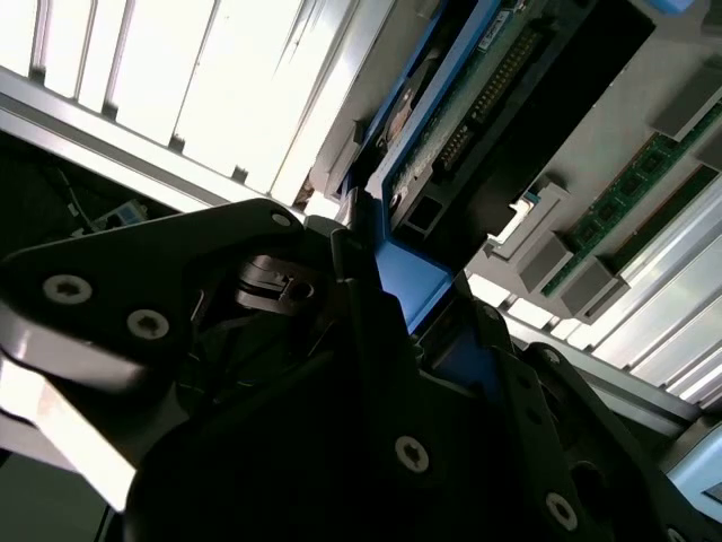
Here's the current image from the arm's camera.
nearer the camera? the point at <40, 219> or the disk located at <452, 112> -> disk located at <452, 112>
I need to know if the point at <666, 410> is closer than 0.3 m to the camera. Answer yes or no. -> no
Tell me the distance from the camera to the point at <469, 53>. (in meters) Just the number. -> 0.133
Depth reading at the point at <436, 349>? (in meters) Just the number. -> 0.127
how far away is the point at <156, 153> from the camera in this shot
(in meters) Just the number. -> 0.264
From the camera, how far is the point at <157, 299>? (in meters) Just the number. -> 0.073
